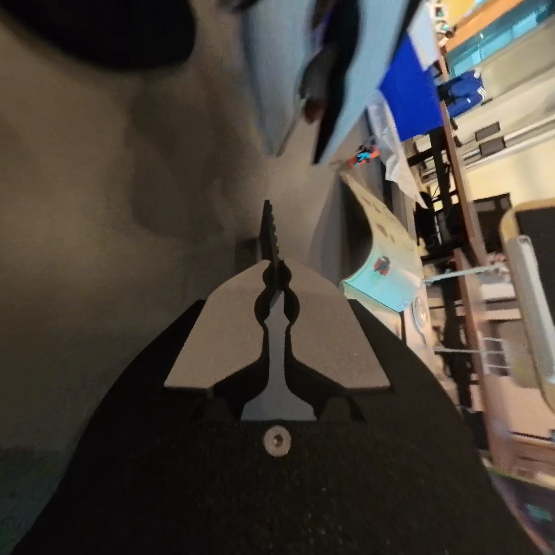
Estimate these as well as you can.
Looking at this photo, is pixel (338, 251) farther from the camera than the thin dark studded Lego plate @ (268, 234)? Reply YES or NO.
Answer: YES
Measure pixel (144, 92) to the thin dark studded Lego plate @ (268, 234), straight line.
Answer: ~12.5 centimeters
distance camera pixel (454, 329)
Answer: Its depth is about 150.7 centimeters.
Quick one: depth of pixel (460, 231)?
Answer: Close to 158.8 centimeters.
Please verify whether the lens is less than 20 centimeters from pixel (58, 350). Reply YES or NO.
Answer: YES
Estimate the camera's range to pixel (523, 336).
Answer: Close to 124.3 centimeters.
